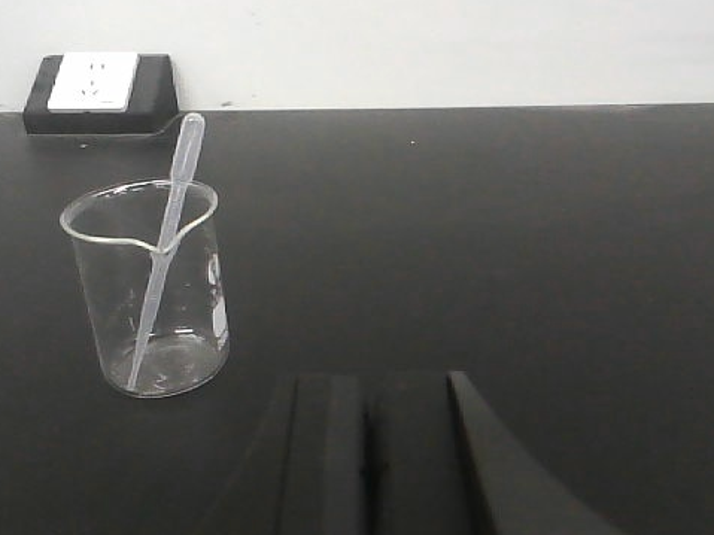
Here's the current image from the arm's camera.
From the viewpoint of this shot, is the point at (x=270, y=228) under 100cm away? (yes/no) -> yes
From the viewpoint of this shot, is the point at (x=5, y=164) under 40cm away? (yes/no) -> no
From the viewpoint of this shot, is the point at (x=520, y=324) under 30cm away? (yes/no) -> no
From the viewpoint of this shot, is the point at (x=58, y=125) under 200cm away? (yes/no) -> yes
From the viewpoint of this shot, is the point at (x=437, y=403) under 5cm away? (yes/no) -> no
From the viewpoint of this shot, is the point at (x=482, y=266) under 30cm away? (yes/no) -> no
